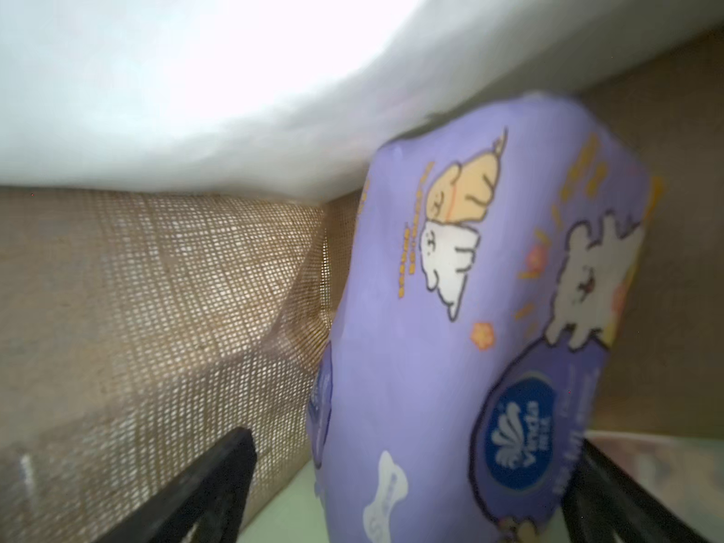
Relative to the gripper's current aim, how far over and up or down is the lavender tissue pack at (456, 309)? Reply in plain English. Correction is 0.010 m to the right and 0.051 m up.
